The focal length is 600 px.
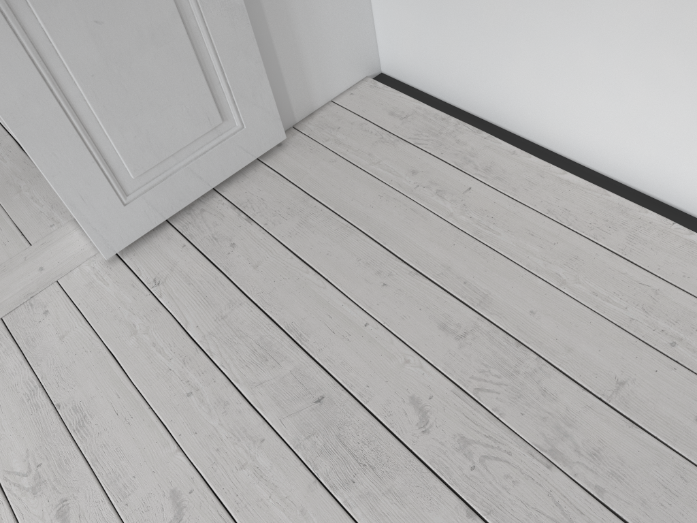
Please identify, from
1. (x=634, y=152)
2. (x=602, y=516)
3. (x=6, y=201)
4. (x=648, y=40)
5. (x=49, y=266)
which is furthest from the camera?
(x=6, y=201)

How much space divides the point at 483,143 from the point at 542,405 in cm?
85

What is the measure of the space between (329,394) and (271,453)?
18 centimetres

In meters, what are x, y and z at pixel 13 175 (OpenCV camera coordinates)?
(-1.17, -0.29, 2.11)

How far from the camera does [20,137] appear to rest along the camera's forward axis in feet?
4.56

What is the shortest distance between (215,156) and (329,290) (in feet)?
1.88

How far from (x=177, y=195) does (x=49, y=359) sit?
22.1 inches

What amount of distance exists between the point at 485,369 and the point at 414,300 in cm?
25

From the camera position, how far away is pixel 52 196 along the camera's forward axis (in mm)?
1995

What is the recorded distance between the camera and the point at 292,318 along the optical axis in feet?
4.93

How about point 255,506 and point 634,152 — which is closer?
point 255,506

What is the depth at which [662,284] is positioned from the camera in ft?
4.52

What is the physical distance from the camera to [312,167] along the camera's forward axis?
1.86m

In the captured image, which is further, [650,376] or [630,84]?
[630,84]

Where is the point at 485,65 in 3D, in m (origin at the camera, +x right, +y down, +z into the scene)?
(0.40, -0.56, 1.75)

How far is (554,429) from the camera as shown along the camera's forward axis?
1207mm

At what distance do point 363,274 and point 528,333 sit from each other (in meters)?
0.43

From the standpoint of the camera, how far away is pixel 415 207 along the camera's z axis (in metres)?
1.67

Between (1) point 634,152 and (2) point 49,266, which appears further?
(2) point 49,266

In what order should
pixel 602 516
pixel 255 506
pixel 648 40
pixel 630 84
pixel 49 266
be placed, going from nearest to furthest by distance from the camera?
pixel 602 516, pixel 255 506, pixel 648 40, pixel 630 84, pixel 49 266

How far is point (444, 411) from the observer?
1272 mm

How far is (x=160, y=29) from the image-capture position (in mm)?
1484

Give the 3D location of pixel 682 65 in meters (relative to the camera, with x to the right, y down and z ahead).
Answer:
(0.72, -0.42, 1.30)
